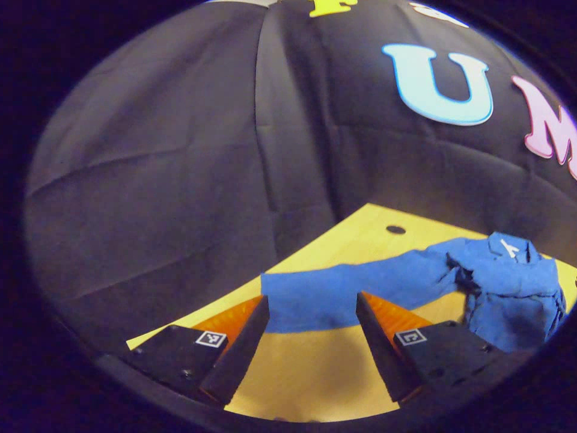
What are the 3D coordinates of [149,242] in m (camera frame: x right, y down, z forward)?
(-0.487, 0.097, 0.532)

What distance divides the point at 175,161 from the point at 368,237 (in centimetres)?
63.5

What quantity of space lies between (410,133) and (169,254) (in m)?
0.93

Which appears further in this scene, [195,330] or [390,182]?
[390,182]

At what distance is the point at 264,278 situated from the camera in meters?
0.30

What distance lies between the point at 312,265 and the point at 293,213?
1.523 feet

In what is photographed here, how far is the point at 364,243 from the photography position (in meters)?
0.41

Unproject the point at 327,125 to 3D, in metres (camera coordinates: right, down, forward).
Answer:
(0.140, -0.395, 0.649)

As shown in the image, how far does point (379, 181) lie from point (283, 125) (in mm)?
431

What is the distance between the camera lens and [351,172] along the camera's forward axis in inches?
26.82

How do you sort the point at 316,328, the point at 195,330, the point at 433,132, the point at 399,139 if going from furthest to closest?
the point at 399,139 > the point at 433,132 > the point at 316,328 > the point at 195,330

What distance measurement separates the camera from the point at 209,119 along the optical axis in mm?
547

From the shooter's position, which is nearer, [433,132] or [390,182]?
[433,132]

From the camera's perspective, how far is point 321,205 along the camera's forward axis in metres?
0.82

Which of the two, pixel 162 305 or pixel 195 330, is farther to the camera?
pixel 162 305

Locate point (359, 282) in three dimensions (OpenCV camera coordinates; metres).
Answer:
(0.120, 0.130, 0.298)

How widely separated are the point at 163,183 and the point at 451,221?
96.4 cm

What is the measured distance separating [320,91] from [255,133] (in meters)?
0.31

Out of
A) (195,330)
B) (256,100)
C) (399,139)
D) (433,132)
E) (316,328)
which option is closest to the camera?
(195,330)

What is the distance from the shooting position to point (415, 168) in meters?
0.50

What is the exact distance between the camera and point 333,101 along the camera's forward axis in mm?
576

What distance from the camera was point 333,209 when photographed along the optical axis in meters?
0.83

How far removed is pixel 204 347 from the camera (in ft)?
0.21
